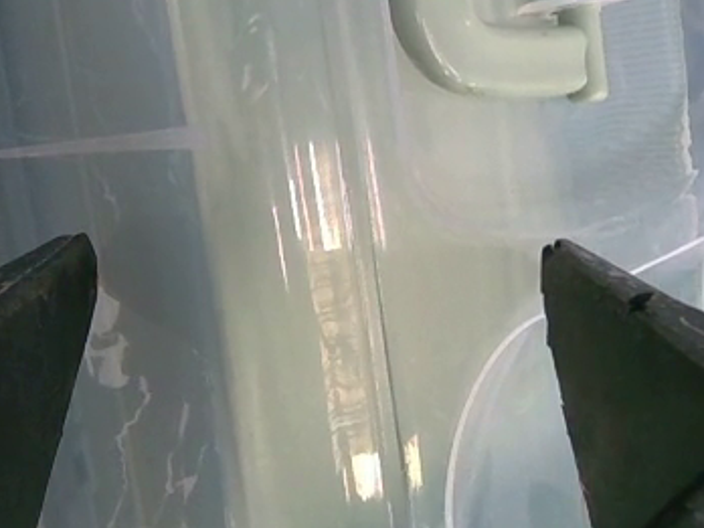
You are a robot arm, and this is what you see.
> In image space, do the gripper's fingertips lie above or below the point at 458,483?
Above.
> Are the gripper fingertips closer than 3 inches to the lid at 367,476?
Yes.
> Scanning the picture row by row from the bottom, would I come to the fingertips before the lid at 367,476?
No.
